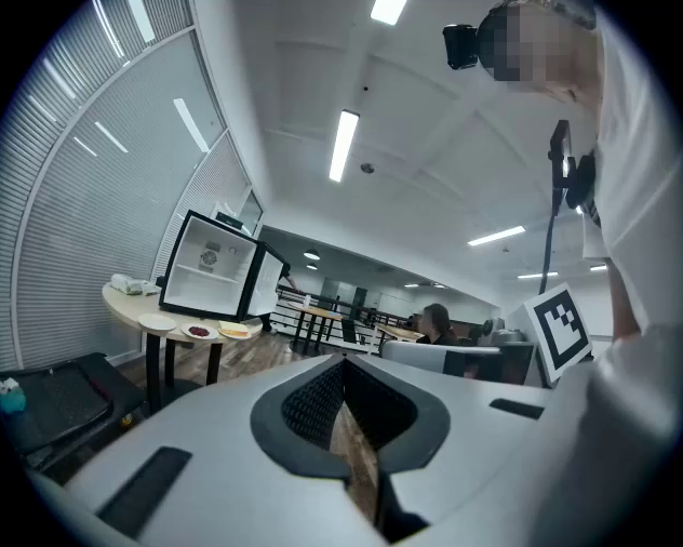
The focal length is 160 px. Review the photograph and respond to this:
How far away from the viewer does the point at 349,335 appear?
3.722 m

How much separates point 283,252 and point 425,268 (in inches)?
142.33

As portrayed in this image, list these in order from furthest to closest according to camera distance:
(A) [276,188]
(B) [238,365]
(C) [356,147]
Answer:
(A) [276,188] → (C) [356,147] → (B) [238,365]

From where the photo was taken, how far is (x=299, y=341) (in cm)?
290.9

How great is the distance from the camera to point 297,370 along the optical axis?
8.2 cm

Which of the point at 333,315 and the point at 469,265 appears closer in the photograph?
the point at 333,315

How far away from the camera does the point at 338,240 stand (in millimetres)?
3531

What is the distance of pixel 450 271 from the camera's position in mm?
3971

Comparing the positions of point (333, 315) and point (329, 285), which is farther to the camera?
point (329, 285)

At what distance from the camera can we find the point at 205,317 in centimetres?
65.9

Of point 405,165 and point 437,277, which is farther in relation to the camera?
point 437,277

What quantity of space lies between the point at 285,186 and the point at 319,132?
1.676 meters

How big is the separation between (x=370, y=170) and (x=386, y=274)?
10.956 ft

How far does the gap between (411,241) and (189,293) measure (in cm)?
409.7

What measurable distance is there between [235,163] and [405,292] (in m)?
5.063

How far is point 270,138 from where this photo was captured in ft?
6.882

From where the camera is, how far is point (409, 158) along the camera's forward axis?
240.9 cm

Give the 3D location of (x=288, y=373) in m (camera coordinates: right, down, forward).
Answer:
(-0.029, 0.054, 0.078)

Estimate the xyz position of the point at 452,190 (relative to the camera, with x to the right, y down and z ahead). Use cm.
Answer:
(222.8, -167.4, 273.9)

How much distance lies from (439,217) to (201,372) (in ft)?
15.837

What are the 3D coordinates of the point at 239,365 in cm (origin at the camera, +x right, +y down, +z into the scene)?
(-111.7, 101.1, 147.8)

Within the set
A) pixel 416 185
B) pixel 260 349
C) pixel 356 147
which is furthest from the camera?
pixel 416 185

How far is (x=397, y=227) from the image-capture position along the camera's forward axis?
375.4cm
